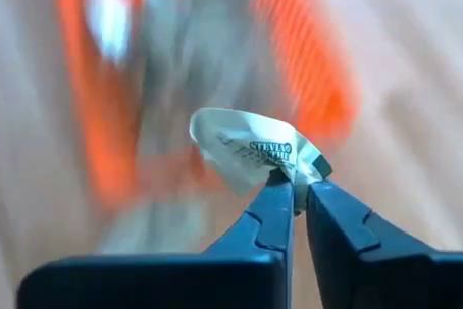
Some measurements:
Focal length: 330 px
Relative to the end effector, the sachet located at <250, 155> falls on the left.
In the wrist camera frame, the gripper points at the sachet located at <250, 155> by going up.
